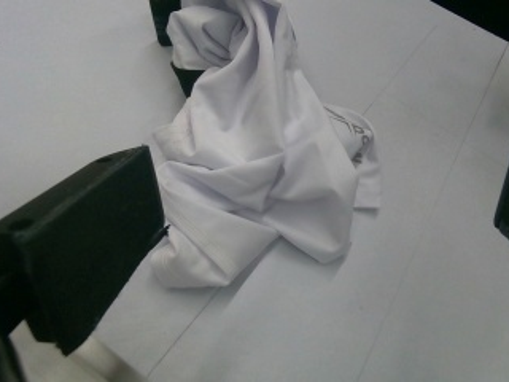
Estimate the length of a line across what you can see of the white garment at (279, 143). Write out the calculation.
Real size ≈ 14.6 cm
Endpoints: (158, 143), (371, 143)
Size in pixels = 371 − 158 = 213 px
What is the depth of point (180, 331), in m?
0.181
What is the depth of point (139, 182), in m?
0.078
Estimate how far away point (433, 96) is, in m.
0.364
